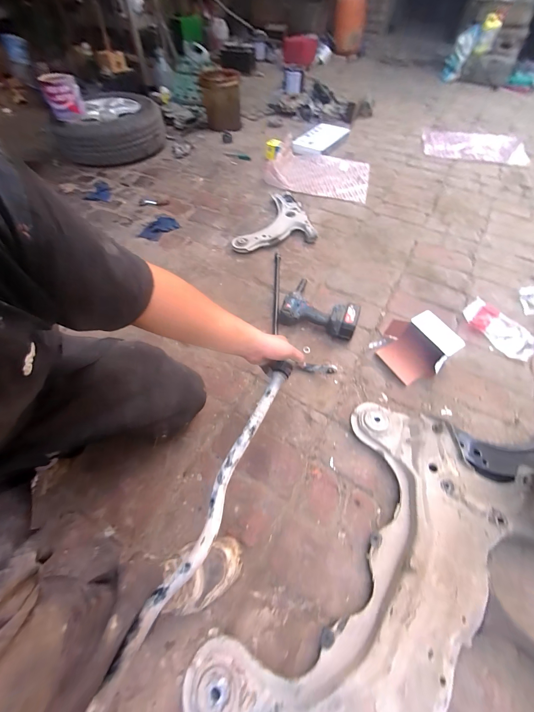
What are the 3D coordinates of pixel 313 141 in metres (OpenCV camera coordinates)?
(0.272, -1.254, 1.674)

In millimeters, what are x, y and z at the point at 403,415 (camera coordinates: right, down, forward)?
(356, 156, 748)

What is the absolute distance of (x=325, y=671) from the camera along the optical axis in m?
0.481

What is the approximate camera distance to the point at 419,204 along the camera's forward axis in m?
1.349

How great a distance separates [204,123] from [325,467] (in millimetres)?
2261

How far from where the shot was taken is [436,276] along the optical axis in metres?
1.056

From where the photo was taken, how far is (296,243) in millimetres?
1207

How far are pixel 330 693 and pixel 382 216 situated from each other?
1521 mm

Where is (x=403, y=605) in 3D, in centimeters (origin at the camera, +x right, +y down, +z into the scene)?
(23.9, 43.7, 50.2)

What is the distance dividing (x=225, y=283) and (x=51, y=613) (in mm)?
971

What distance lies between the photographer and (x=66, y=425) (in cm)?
44.6

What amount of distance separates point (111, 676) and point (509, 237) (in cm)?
171.4

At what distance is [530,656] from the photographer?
0.494 metres

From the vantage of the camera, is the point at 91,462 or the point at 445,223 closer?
the point at 91,462

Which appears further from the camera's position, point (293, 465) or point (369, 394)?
point (369, 394)

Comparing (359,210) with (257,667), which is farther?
(359,210)

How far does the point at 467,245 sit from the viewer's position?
3.868 ft

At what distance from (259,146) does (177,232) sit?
0.930m

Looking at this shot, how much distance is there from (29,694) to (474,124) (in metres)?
2.742

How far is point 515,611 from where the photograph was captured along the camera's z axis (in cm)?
54.3

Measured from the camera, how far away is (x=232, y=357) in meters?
0.878

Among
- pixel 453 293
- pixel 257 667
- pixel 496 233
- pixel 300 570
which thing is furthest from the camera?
pixel 496 233

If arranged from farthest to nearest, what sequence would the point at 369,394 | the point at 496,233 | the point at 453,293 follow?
the point at 496,233 → the point at 453,293 → the point at 369,394
